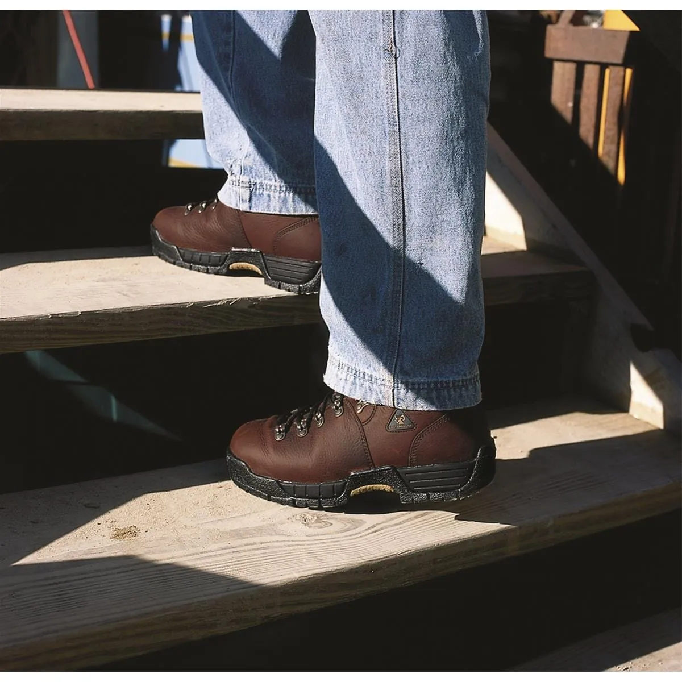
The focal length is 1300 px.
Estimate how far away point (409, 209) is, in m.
1.400
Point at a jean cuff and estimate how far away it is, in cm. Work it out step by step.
Location: (403, 389)
Endpoints: (324, 379), (479, 398)
Apparent span = √((479 - 324)² + (398 - 379)²) = 156 px
Physical span ≈ 18.0 cm
Distance from the camera = focal length × physical span / apparent span = 1300 × 18.0 / 156 = 150.0 cm
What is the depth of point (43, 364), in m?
1.791
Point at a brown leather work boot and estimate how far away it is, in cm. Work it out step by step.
Location: (362, 453)
Endpoints: (227, 457), (493, 449)
Apparent span = √((493 - 227)² + (457 - 449)²) = 266 px
Physical span ≈ 31.5 cm
Distance from the camera = focal length × physical span / apparent span = 1300 × 31.5 / 266 = 153.9 cm
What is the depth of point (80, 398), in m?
1.797
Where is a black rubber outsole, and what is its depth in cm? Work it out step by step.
Location: (372, 481)
Endpoints: (241, 487), (493, 477)
Apparent span = √((493 - 241)² + (487 - 477)²) = 252 px
Physical span ≈ 29.9 cm
Distance from the camera = focal length × physical span / apparent span = 1300 × 29.9 / 252 = 154.2 cm
